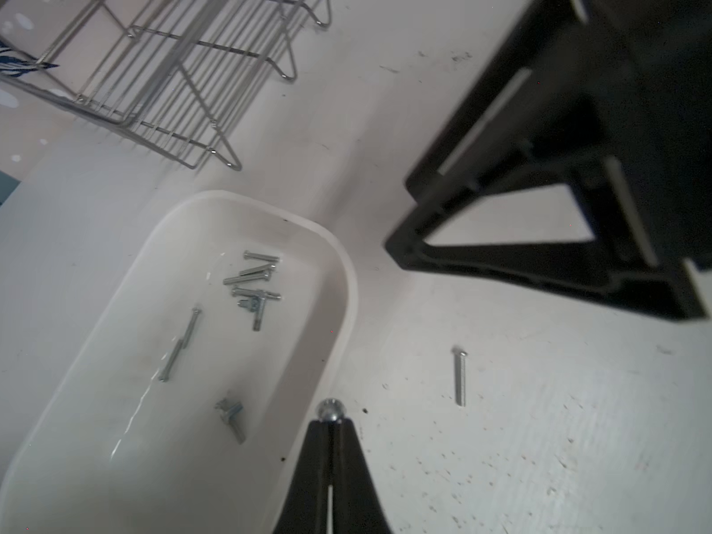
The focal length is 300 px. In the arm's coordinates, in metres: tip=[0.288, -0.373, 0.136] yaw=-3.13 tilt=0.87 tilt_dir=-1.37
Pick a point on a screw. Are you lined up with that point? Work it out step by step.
Screw: at (329, 411)
Spot straight below the gripper: (372, 407)
Gap right in the image ≈ -0.001 m
Gap up in the image ≈ 0.005 m
Image right, in the arm's axes = (cos(yaw), sin(yaw)) = (cos(-3.13), sin(-3.13)) = (-1.000, -0.012)
Image up, in the arm's axes = (-sin(yaw), cos(yaw)) = (0.012, -1.000)
Move = gap right · image right + gap up · image up = -0.001 · (-1.000, -0.012) + 0.005 · (0.012, -1.000) = (0.001, -0.005) m
New position = tip + move = (0.288, -0.373) + (0.001, -0.005) = (0.289, -0.378) m
Length of the move = √(0.001² + (-0.005)²) = 0.005 m
Lined up (within 0.02 m)? 0.005 < 0.02, so yes
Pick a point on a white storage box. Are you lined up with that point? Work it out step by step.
White storage box: at (348, 286)
Spot straight below the gripper: (372, 407)
Gap right in the image ≈ -0.002 m
Gap up in the image ≈ 0.063 m
Image right, in the arm's axes = (cos(yaw), sin(yaw)) = (cos(-3.13), sin(-3.13)) = (-1.000, -0.012)
Image up, in the arm's axes = (-sin(yaw), cos(yaw)) = (0.012, -1.000)
Move = gap right · image right + gap up · image up = -0.002 · (-1.000, -0.012) + 0.063 · (0.012, -1.000) = (0.003, -0.063) m
New position = tip + move = (0.288, -0.373) + (0.003, -0.063) = (0.291, -0.436) m
Length of the move = √(0.003² + (-0.063)²) = 0.063 m
Lined up (within 0.02 m)? 0.063 ≥ 0.02, so no
